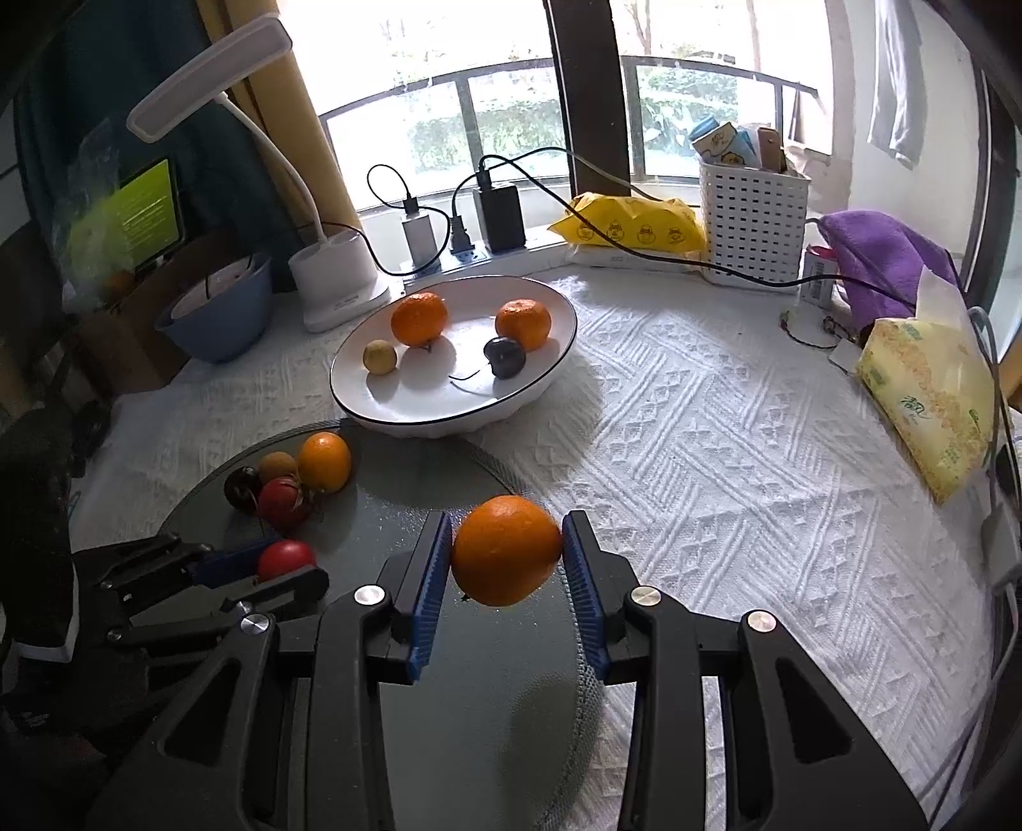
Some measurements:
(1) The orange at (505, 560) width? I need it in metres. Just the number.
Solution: 0.036
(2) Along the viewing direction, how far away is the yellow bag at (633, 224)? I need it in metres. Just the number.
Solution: 0.314
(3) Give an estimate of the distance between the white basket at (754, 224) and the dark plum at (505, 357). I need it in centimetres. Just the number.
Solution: 24.8
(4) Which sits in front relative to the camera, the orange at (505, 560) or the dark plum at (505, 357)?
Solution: orange
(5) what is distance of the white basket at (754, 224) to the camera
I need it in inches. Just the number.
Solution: 10.1
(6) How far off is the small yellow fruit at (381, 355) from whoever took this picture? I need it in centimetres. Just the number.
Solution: 27.5
